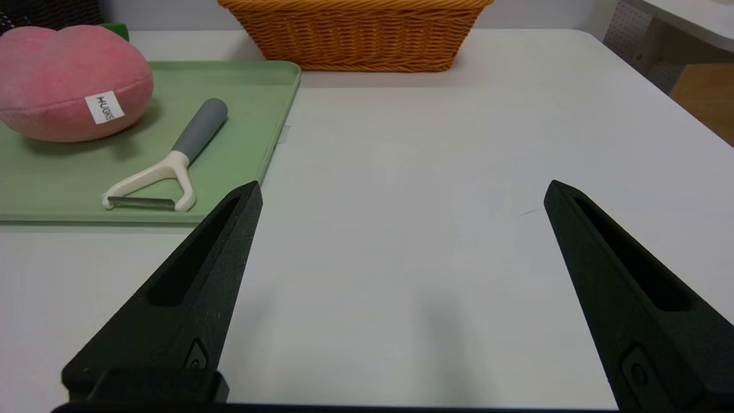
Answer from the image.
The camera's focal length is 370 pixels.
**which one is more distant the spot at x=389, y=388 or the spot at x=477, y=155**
the spot at x=477, y=155

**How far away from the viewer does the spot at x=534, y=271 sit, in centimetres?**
about 22.8 cm

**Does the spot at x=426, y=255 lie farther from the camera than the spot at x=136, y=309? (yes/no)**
yes

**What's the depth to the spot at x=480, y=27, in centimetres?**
about 56.4 cm

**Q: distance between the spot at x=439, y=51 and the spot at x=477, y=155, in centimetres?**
about 16.9 cm

